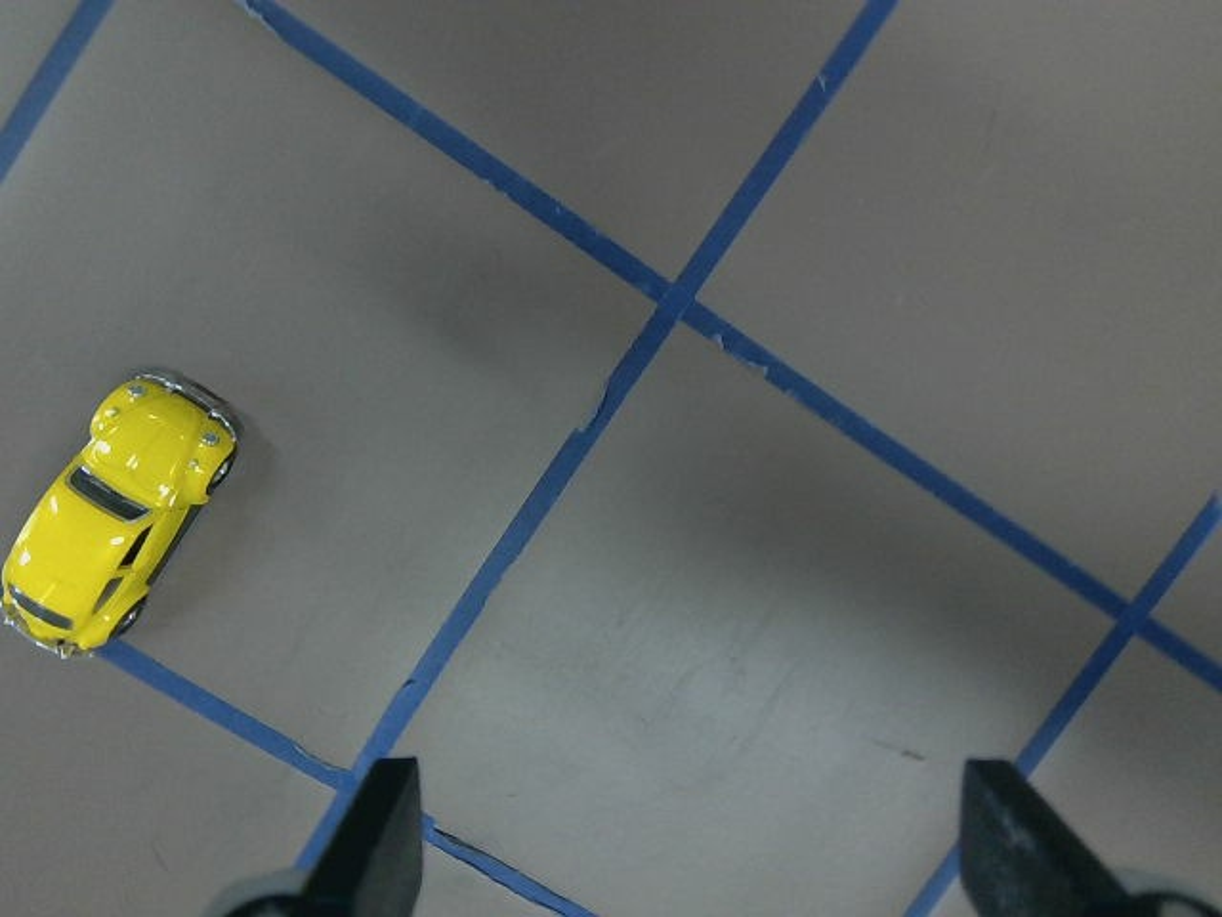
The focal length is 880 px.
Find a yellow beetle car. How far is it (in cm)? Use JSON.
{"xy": [90, 549], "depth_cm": 30.2}
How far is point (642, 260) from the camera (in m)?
0.312
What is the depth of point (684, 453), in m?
0.323
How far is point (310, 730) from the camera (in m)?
0.322
